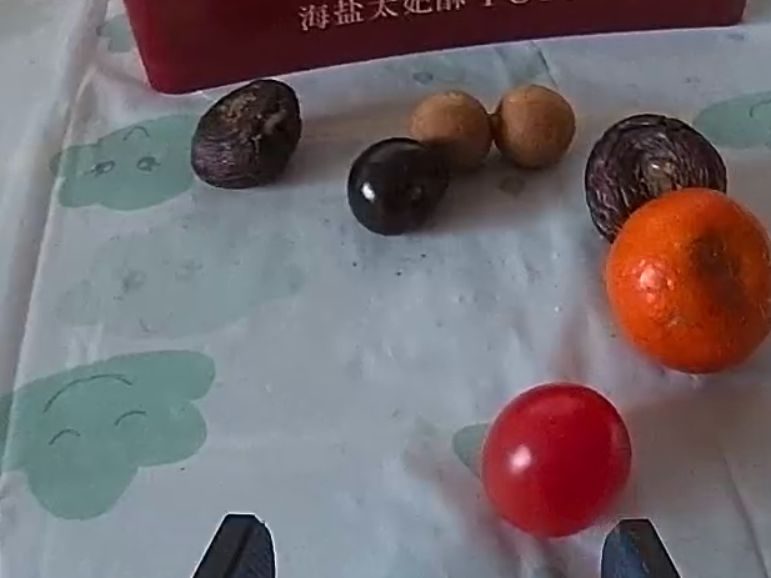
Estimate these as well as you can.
So which one is bigger in real life, the small brown fruit near (530,120) or the large orange near (690,272)? large orange
In the picture, is the large orange near (690,272) further left or further right than the black fruit near (399,182)? right
I need the small brown fruit near (530,120) at the black fruit near (399,182). Do I move it left or right in the picture? left
To put the small brown fruit near (530,120) at the large orange near (690,272), which way in the frame must it move? Answer with up or down. down
With the large orange near (690,272) as the fixed target, is the black fruit near (399,182) moved down or up in the image? down
